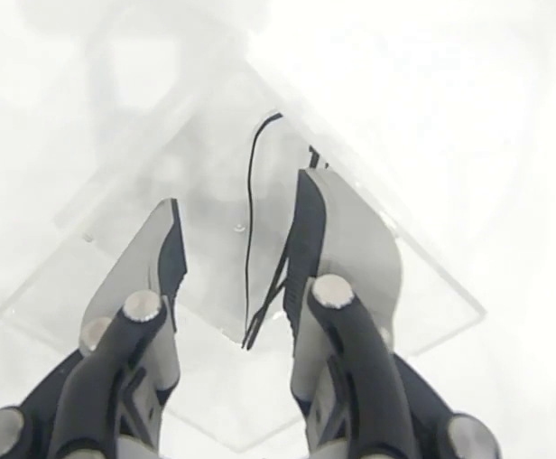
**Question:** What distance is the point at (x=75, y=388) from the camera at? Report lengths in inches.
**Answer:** approx. 2.7 inches

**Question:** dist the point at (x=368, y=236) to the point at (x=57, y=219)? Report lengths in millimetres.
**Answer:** approx. 106 millimetres

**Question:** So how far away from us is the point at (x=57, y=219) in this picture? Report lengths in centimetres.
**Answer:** approx. 13.5 centimetres

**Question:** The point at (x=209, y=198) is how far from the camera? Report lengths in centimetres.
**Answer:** approx. 13.6 centimetres

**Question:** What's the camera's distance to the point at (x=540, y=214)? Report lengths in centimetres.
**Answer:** approx. 15.2 centimetres

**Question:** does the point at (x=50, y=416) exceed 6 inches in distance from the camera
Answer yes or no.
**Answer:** no

